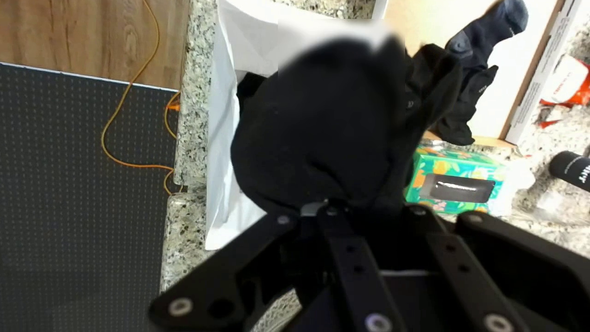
Does the point at (36, 153) appear deeper in the image than the point at (351, 261)?
Answer: yes
Does the point at (102, 213) appear deeper in the image than the point at (338, 53)?
Answer: yes
Next, the distance between the point at (54, 132) and the point at (36, 153). (in cm)
Answer: ~11 centimetres
Give me the range from the camera to the point at (141, 85). (in cm)
Answer: ~132 centimetres
How far from the camera would you say the point at (75, 234) is? (in cm)
Answer: ~148 centimetres
